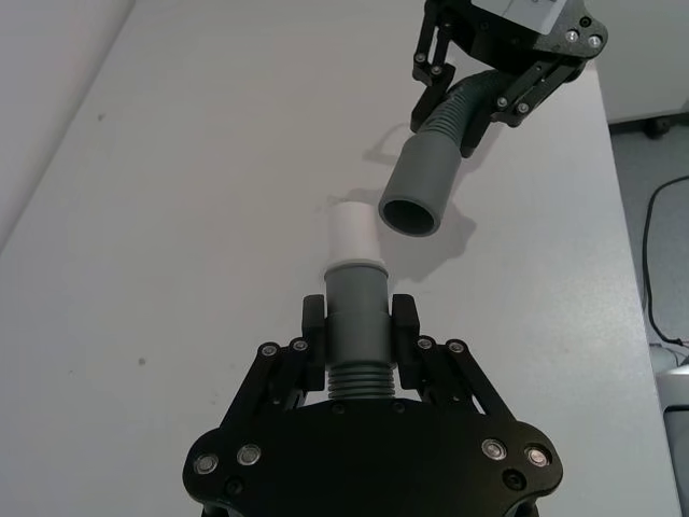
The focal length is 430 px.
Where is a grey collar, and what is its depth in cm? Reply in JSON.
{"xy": [355, 311], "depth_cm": 15.7}
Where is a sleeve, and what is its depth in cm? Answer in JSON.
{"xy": [412, 195], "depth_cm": 17.4}
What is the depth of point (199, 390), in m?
0.28
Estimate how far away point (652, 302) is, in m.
0.96
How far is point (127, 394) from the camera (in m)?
0.28
